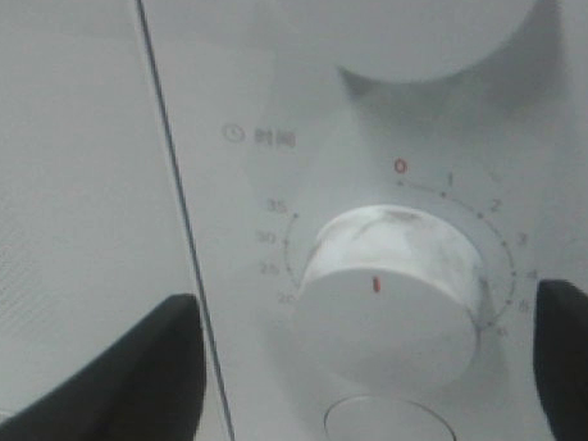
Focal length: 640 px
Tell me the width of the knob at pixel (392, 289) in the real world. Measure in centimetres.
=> Roughly 3 cm.
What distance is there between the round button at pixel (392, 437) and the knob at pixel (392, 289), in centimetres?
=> Roughly 7 cm.
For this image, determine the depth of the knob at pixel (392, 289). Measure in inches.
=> Roughly 4 in.
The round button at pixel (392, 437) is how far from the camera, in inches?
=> Roughly 7 in.
